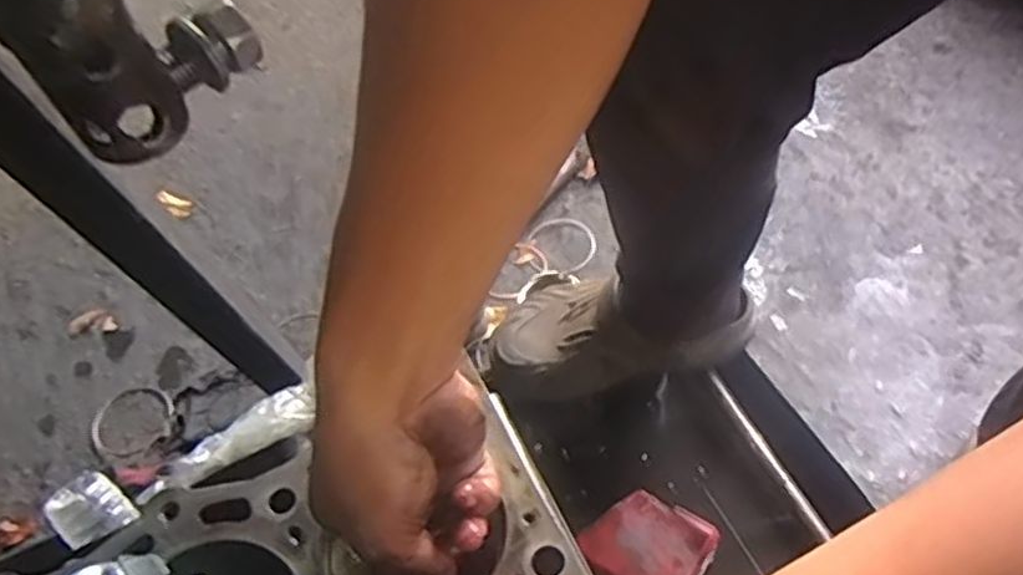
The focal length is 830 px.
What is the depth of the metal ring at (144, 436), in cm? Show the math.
Endpoints: (89, 425), (177, 425)
Physical span ≈ 11.1 cm
Span in the image = 177 − 89 = 88 px
Distance = focal length × physical span / span in the image = 830 × 11.1 / 88 = 104.7 cm
